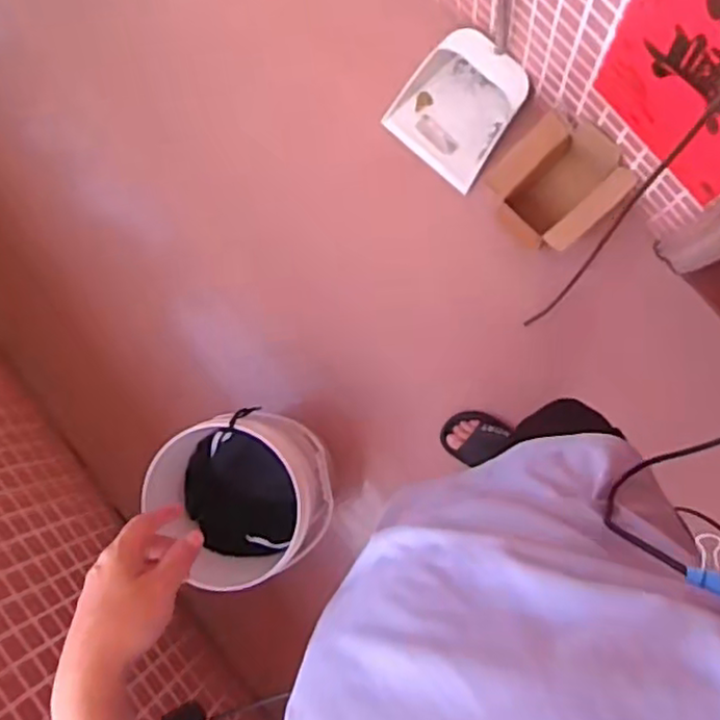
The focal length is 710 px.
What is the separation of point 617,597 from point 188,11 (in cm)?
235.1

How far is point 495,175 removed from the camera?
1476 millimetres

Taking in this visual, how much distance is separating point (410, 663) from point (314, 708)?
0.075 metres

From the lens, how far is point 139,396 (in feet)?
6.334

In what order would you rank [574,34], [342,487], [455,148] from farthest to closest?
[342,487] > [455,148] > [574,34]

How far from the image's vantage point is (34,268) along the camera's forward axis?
192.5 cm

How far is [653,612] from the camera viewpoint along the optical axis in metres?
0.337

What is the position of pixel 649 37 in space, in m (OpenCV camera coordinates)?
(0.407, -0.452, 0.993)

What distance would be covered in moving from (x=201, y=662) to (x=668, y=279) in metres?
1.286

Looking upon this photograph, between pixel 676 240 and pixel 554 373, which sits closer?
pixel 676 240

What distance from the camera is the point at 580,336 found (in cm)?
155.7

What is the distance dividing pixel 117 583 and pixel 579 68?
1.160 metres

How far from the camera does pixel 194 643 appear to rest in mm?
1564

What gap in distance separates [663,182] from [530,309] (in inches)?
15.23

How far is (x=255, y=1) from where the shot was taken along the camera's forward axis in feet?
7.322

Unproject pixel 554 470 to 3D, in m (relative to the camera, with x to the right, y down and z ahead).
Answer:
(0.174, 0.100, 0.635)

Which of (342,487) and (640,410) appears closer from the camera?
(640,410)

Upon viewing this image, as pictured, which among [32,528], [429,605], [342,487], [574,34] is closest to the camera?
[429,605]

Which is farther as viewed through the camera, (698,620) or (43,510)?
(43,510)

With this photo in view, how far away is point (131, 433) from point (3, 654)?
30.81 inches

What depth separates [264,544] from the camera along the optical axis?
146.0cm

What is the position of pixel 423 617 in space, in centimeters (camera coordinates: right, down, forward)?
(3.7, 15.0, 41.2)

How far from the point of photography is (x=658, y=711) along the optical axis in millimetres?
276
